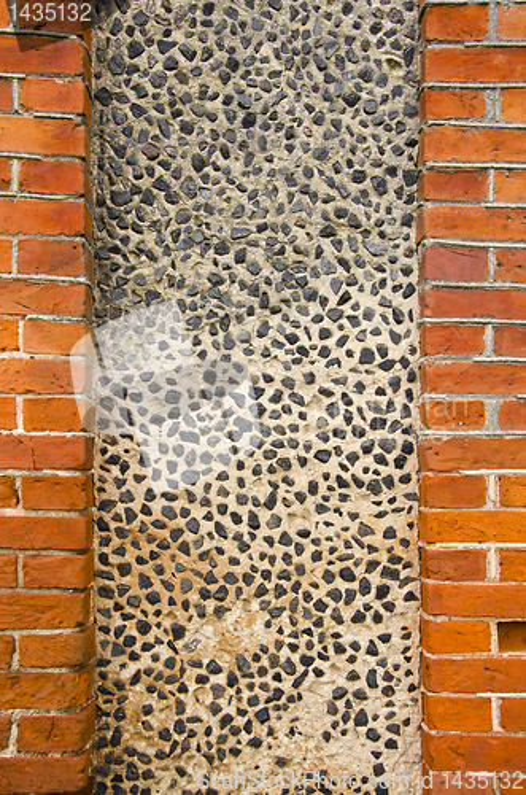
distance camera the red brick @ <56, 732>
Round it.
around 87cm

